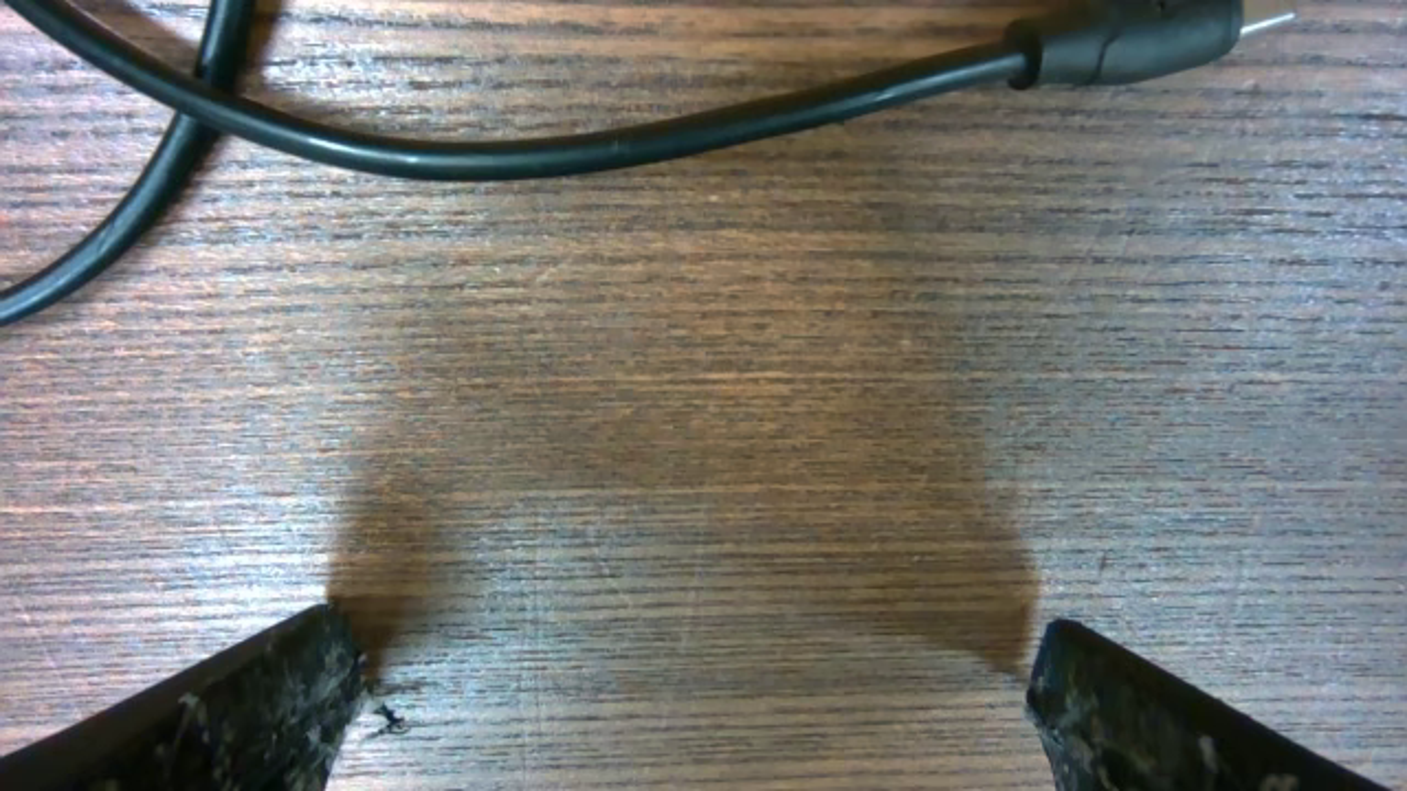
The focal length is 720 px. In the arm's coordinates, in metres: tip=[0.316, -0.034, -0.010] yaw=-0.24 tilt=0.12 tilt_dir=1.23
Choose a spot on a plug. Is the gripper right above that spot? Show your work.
Plug: pixel (1106, 42)
Where the gripper would land: (697, 632)
Error right in the image: about 0.039 m
Error up in the image: about 0.073 m
Image right, in the arm's axes = (cos(yaw), sin(yaw)) = (cos(-0.24), sin(-0.24)) = (0.971, -0.238)
Image up, in the arm's axes = (-sin(yaw), cos(yaw)) = (0.238, 0.971)
Move = error right * image right + error up * image up = 0.039 * (0.971, -0.238) + 0.073 * (0.238, 0.971) = (0.055, 0.062) m
New position = tip + move = (0.316, -0.034) + (0.055, 0.062) = (0.371, 0.028) m
Distance to move = sqrt(0.055^2 + 0.062^2) = 0.083 m
Lined up (within 0.02 m)? 0.083 >= 0.02, so no
